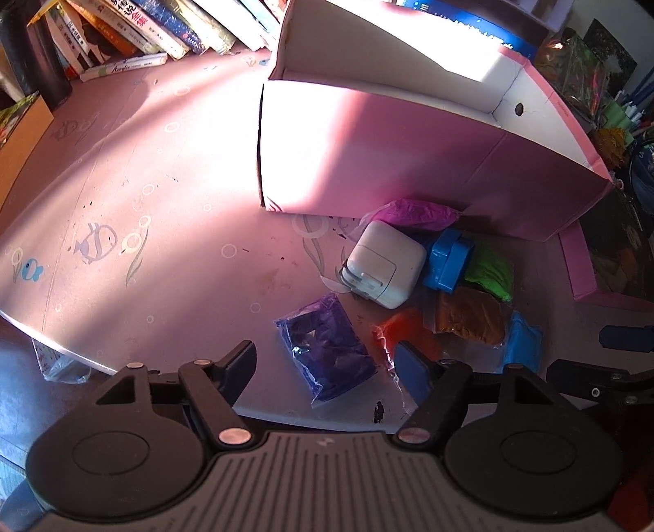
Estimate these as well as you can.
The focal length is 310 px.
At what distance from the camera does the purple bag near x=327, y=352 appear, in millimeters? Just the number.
171
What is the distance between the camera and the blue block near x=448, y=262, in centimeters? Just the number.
19.0
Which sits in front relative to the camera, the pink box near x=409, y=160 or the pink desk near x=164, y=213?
pink box
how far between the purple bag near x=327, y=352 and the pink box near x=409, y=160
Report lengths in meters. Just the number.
0.122
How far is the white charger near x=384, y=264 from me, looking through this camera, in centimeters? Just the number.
18.5
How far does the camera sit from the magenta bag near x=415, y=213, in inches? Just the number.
7.5
